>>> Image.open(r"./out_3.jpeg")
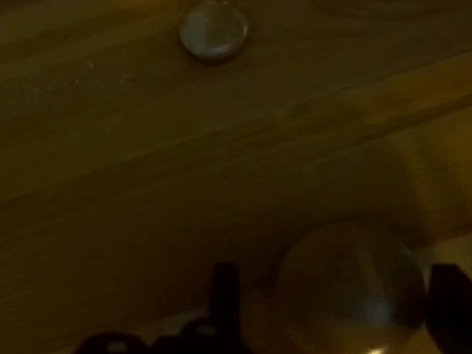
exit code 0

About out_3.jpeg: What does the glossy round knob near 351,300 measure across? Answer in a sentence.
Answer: The real width of the glossy round knob near 351,300 is roughly 0.046 metres.
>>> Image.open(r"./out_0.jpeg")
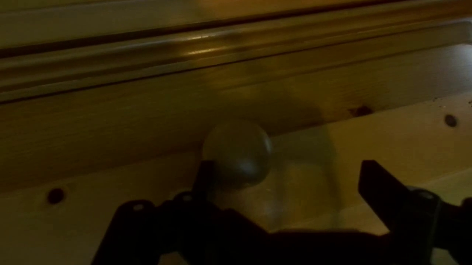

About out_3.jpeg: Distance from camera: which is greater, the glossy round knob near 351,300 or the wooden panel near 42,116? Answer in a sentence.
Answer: Comparing the wooden panel near 42,116 and the glossy round knob near 351,300, the more distant object is the wooden panel.
